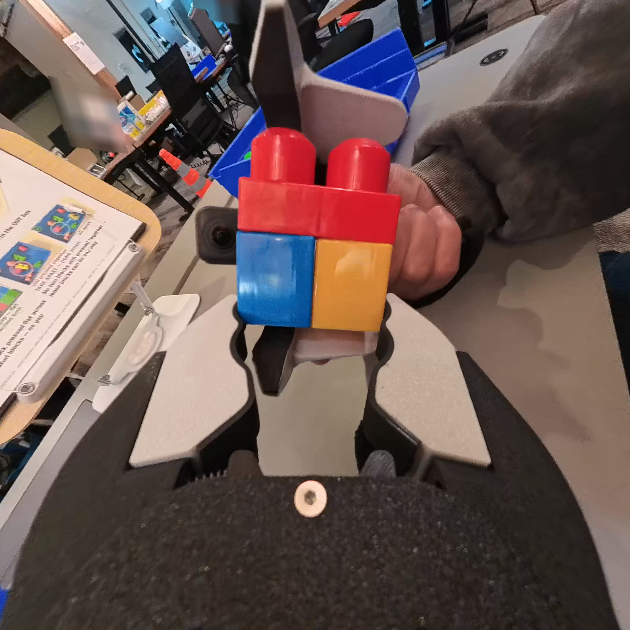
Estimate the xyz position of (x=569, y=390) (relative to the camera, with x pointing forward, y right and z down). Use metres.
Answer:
(0.168, 0.161, 0.048)

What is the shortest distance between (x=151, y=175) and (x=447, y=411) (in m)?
3.22

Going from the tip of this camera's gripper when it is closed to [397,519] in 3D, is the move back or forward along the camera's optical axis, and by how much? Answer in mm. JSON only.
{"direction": "back", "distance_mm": 97}

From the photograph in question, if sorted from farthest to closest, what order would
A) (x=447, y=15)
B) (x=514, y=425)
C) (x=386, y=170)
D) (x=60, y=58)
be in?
(x=60, y=58), (x=447, y=15), (x=386, y=170), (x=514, y=425)

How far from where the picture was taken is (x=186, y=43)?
312.1cm

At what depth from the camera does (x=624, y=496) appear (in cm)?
13.7

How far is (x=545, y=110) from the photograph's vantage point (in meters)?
0.16

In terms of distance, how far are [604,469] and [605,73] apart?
0.22m

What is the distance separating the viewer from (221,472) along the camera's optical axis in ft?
0.23

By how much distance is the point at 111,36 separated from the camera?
4.75 meters

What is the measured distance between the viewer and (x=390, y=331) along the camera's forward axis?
0.10m

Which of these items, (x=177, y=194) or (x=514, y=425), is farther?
(x=177, y=194)

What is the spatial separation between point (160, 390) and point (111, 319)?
127.86 inches

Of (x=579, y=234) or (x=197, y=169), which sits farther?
(x=197, y=169)

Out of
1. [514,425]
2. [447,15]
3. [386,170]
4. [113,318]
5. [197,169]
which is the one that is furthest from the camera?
[197,169]

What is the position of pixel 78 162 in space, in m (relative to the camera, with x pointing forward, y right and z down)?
(2.644, -2.361, -1.521)

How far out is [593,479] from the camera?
5.69 inches

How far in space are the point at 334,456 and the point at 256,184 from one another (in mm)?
207

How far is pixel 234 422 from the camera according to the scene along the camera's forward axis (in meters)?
0.07

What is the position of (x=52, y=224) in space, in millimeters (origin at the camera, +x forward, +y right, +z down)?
(327, -325, -112)

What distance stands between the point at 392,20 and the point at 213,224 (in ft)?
13.82

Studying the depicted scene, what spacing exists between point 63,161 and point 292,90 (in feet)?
1.42

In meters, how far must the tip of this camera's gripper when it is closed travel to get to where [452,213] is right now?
0.13

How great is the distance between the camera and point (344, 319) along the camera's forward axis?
0.376 feet

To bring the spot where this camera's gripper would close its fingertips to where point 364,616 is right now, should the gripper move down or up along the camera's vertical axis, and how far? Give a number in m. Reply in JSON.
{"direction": "down", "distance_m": 0.052}

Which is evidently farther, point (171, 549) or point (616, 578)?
point (616, 578)

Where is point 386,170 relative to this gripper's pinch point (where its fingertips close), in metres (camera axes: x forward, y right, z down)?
(-0.033, 0.031, -0.050)
